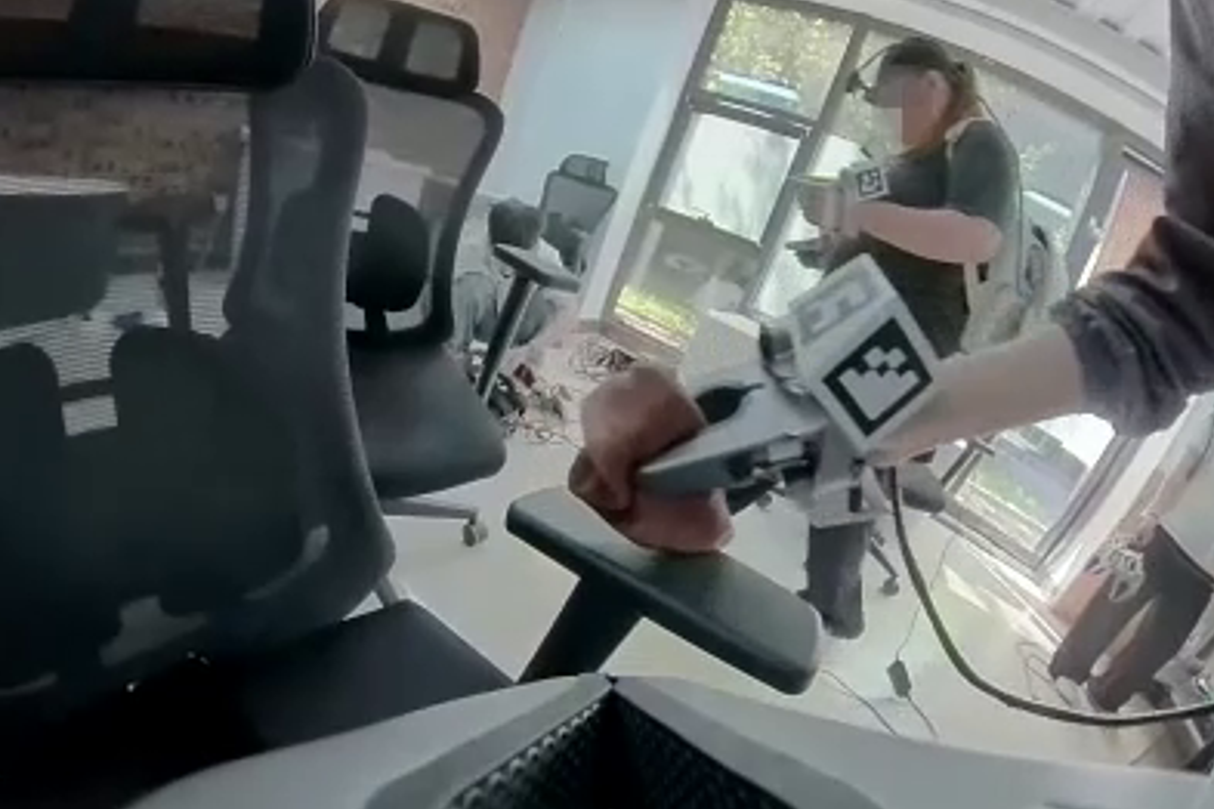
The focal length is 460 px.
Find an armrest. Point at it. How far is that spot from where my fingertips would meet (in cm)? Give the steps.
Where the fingertips would meet: at (644, 669), depth ~ 11.0 cm
Armrest: at (712, 603), depth ~ 29.8 cm
Ahead = object depth - fingertip depth = 29.8 - 11.0 = 18.8 cm
Right of the fingertips ~ 5.8 cm
Down from the fingertips ~ 4.6 cm
Straight-line distance = sqrt(ahead**2 + right**2 + down**2) = sqrt(18.8**2 + 5.8**2 + 4.6**2) = 20.2 cm
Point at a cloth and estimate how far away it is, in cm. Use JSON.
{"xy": [644, 412], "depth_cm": 28.6}
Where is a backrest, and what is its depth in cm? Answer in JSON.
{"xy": [437, 131], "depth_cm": 84.2}
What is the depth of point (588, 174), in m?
2.763
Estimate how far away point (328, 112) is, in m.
0.339
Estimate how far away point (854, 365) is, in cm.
22.4
